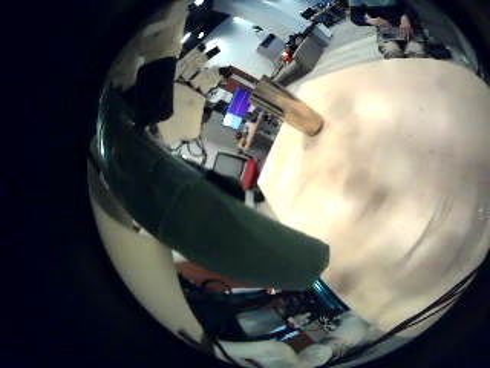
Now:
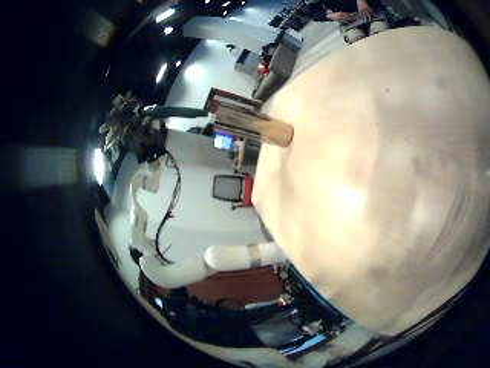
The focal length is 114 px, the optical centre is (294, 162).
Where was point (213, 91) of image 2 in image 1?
[231, 69]
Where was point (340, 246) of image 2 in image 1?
[357, 237]
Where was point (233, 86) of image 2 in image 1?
[252, 68]
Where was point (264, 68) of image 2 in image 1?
[287, 56]
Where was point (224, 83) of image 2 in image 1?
[243, 63]
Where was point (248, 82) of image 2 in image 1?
[268, 66]
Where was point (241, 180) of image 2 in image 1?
[243, 161]
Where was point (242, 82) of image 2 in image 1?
[262, 65]
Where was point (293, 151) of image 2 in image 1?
[319, 142]
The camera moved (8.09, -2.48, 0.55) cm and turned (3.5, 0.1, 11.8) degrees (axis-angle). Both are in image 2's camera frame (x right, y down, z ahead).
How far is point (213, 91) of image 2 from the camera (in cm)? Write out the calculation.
Same point in image 1: (231, 69)
Lens distortion: too large to triangulate
Estimated depth ≈ 287.8 cm
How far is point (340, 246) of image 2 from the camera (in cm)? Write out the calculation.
Same point in image 1: (357, 237)
Lens distortion: too large to triangulate
Estimated depth ≈ 19.9 cm
